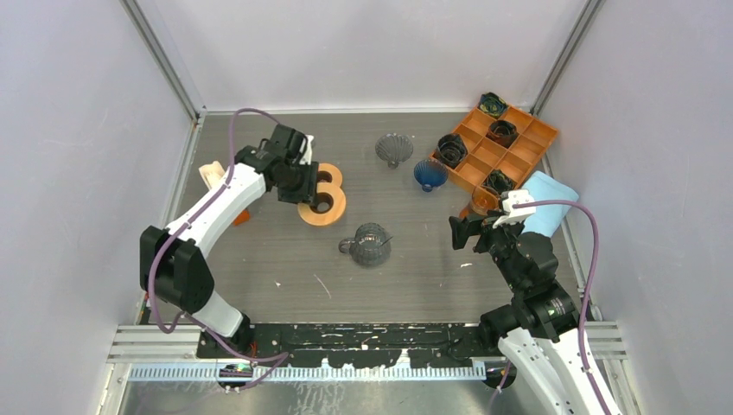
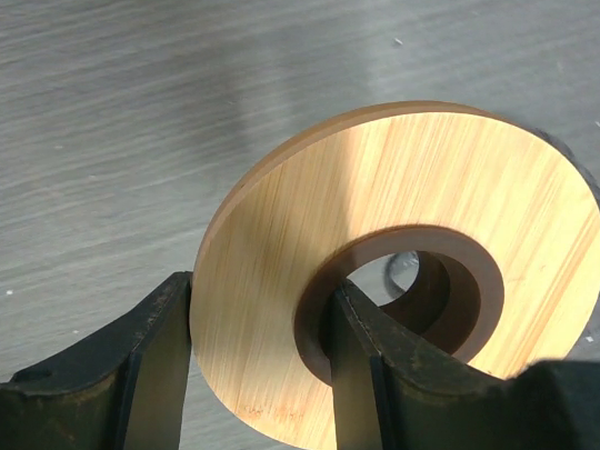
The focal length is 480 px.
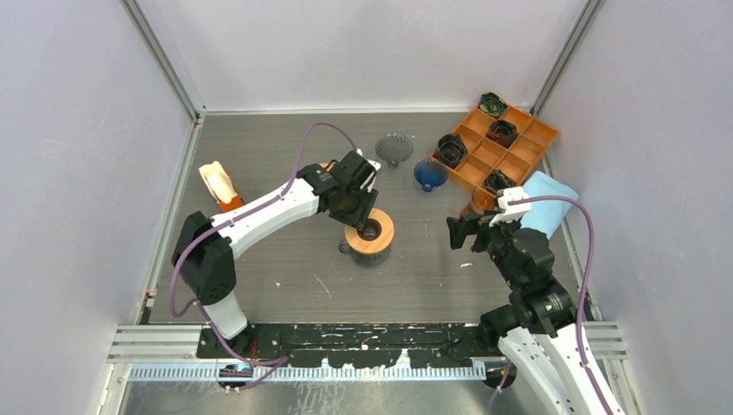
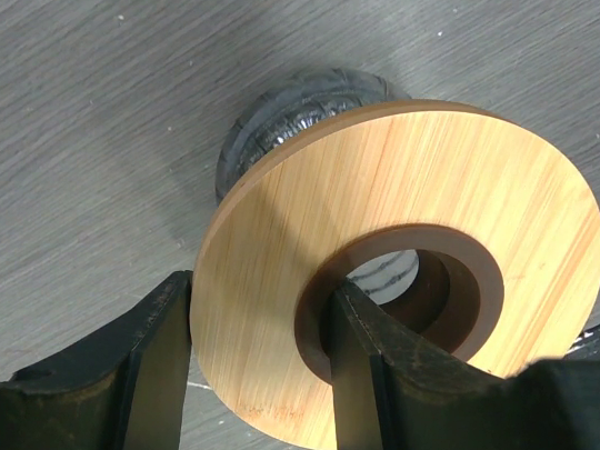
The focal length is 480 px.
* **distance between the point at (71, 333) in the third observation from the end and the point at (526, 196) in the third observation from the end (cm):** 26.8
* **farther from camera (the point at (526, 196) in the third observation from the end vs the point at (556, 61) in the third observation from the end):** point at (556, 61) in the third observation from the end
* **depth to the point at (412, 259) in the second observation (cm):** 32.4
